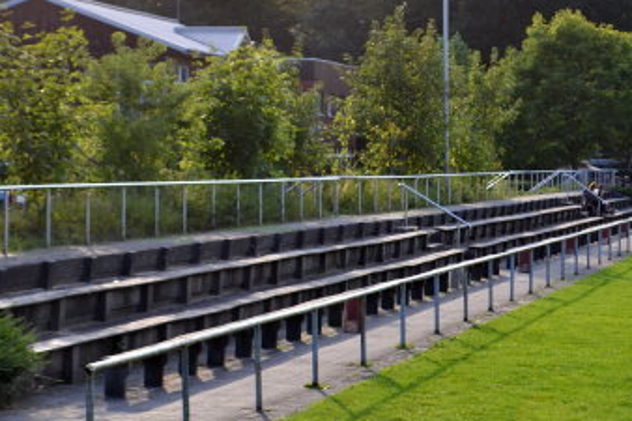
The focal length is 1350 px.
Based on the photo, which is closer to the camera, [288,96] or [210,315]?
[210,315]

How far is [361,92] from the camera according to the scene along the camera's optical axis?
39.6 metres

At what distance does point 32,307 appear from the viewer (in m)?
13.3

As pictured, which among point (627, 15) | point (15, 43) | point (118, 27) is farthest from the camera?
point (627, 15)

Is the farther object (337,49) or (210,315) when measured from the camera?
(337,49)

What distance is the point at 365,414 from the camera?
1098cm

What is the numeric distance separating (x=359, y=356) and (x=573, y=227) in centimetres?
2444

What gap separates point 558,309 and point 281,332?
459 centimetres

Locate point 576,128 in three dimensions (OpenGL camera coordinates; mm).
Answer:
(11531, 3632, -59139)

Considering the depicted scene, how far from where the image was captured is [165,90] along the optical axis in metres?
25.1

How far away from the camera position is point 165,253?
16.9 metres

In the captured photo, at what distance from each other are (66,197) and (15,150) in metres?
3.42

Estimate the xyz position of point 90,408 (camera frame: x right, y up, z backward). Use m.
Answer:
(-1.43, -1.26, -8.63)

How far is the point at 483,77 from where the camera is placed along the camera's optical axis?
51391mm

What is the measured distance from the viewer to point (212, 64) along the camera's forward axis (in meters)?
28.0

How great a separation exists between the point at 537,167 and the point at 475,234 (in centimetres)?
2984

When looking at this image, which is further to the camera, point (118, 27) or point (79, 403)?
point (118, 27)

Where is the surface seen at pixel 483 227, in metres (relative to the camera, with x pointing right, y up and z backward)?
(3.87, -0.39, -31.08)

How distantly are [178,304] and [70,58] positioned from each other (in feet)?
23.1

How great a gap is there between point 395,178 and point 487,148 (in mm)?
20190

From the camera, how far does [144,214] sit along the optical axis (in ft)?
59.4

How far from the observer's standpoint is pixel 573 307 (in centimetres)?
1999

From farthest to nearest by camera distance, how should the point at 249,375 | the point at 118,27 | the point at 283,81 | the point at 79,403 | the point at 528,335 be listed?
the point at 118,27, the point at 283,81, the point at 528,335, the point at 249,375, the point at 79,403
